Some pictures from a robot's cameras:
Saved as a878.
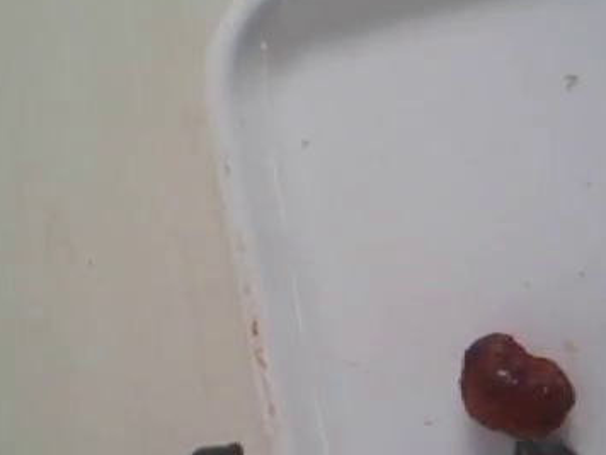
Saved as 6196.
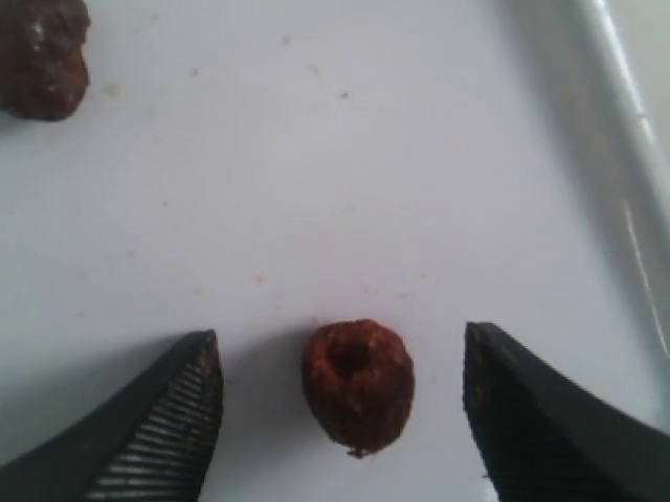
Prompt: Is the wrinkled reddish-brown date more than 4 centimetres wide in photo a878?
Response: no

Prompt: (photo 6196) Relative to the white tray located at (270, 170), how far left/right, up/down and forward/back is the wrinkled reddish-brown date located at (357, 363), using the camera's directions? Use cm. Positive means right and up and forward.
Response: [+1.9, -4.2, -0.6]

